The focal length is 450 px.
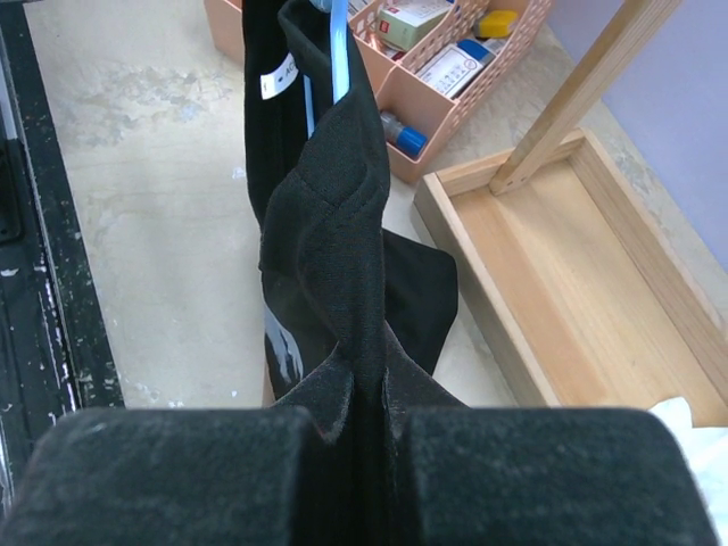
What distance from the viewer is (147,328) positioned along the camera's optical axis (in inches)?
17.72

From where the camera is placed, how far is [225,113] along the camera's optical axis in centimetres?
55.3

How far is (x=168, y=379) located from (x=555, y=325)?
413 millimetres

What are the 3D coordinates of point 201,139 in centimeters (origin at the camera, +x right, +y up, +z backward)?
(-20.4, 16.8, -53.5)

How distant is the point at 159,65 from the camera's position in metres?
0.567

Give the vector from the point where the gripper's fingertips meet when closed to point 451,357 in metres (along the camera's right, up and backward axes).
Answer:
(0.086, -0.068, -0.329)

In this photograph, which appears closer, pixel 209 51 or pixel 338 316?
pixel 338 316

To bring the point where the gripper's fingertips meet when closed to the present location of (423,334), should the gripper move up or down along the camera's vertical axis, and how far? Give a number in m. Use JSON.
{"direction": "down", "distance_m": 0.038}

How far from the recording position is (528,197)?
55.7cm

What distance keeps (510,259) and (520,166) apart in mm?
106

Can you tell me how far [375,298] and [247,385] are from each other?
0.373 metres

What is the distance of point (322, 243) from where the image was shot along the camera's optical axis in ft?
0.347

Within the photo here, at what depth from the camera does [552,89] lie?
63.8cm

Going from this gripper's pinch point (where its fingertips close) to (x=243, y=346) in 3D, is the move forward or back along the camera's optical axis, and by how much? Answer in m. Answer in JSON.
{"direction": "forward", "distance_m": 0.305}

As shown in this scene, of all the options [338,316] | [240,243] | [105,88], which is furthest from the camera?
[105,88]

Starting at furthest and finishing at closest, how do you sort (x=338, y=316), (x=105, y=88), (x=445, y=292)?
(x=105, y=88), (x=445, y=292), (x=338, y=316)

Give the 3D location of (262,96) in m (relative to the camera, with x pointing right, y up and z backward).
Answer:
(-0.049, 0.082, -0.199)

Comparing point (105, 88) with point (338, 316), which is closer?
point (338, 316)

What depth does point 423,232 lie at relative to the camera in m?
0.526

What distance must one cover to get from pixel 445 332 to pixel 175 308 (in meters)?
0.278

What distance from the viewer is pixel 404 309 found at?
0.438 metres

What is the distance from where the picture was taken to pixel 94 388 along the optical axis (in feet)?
1.436

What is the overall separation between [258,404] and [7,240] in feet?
1.018

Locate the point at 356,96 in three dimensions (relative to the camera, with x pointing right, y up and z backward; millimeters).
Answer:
(-4, 43, -106)

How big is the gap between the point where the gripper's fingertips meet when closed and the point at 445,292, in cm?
31.1
